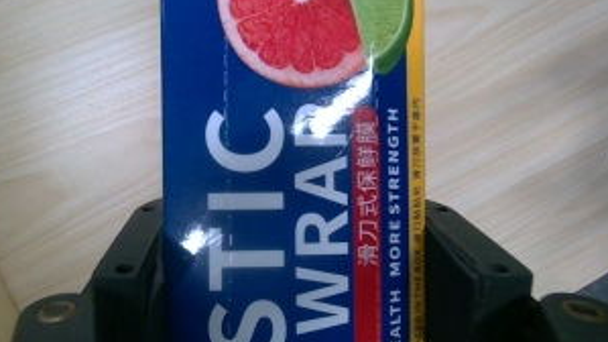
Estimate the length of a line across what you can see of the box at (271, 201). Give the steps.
Physical span ≈ 4.9 cm
Edge pixels: (164, 202), (423, 200)
Span in the image = √((423 - 164)² + (202 - 200)²) = 259 px
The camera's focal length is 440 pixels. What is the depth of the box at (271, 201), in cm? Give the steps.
Distance from the camera = focal length · physical span / span in the image = 440 · 4.9 / 259 = 8.3 cm
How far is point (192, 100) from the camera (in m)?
0.082
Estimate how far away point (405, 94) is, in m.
0.084
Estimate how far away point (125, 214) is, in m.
0.279
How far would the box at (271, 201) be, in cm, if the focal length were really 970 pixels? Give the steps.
Distance from the camera = focal length · physical span / span in the image = 970 · 4.9 / 259 = 18.4 cm
